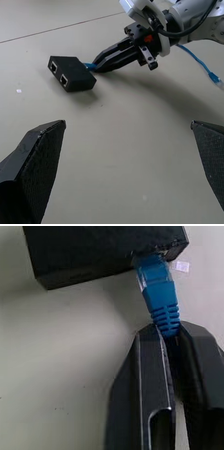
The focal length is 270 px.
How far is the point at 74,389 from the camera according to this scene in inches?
3.91

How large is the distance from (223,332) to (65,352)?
0.198 ft

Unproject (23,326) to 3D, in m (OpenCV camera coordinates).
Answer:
(-0.032, -0.004, 0.103)

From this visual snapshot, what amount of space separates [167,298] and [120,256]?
0.02m

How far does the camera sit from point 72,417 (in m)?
0.10

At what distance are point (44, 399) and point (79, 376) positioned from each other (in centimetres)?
1.5

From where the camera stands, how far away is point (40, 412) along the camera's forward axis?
0.324 feet

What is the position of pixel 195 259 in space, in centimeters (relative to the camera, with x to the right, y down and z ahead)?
(3.3, -3.1, 10.5)

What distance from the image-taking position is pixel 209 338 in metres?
0.08

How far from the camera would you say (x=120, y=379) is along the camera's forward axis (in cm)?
7.0

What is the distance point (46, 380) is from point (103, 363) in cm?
2.1

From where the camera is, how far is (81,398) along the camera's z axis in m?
0.10

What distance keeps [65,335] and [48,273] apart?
0.03 metres

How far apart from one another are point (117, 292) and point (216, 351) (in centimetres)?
4.7

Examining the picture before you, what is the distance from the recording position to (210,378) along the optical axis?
0.07 meters

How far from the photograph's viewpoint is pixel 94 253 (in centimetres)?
8.6

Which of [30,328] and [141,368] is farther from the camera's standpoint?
[30,328]

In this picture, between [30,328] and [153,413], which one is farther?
[30,328]

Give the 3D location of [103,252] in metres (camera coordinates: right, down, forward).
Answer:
(-0.003, -0.027, 0.086)

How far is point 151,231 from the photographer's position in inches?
3.40

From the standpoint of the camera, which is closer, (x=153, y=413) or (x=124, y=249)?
(x=153, y=413)
